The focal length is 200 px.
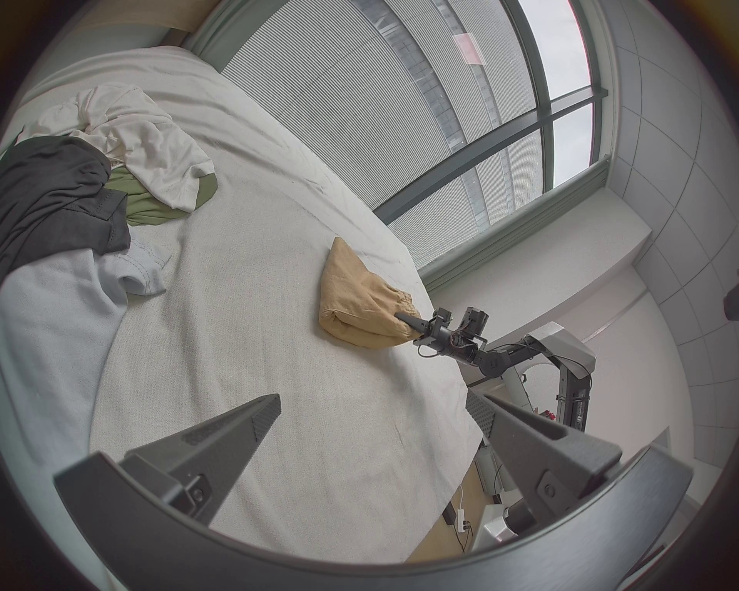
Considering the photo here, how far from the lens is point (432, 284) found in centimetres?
200.5

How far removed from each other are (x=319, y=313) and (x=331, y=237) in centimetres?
28.0

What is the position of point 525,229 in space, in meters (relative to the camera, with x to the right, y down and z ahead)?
(1.555, -0.664, 1.615)

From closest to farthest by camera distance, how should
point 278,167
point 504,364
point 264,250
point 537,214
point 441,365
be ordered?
point 264,250
point 504,364
point 278,167
point 441,365
point 537,214

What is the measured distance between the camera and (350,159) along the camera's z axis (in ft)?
3.580

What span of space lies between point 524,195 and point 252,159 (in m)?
2.098

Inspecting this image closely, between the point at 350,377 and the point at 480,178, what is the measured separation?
1.645 meters

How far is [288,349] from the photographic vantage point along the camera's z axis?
257mm

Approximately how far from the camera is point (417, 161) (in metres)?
1.203

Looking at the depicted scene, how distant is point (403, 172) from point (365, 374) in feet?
4.499

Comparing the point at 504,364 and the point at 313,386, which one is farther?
the point at 504,364

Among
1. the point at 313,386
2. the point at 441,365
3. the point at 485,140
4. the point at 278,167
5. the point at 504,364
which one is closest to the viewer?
the point at 313,386

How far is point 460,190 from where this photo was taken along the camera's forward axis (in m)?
1.324

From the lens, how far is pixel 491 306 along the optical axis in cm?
178.1

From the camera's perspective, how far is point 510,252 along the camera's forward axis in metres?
1.783

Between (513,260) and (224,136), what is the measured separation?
7.570 ft

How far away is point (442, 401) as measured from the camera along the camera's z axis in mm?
586

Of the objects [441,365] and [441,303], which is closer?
[441,365]

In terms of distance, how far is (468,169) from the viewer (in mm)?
1160

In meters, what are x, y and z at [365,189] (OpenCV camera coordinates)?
(-0.025, -0.745, 1.287)

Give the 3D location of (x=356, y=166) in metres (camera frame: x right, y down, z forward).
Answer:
(-0.077, -0.830, 1.134)

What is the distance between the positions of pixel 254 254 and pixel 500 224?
6.562 feet
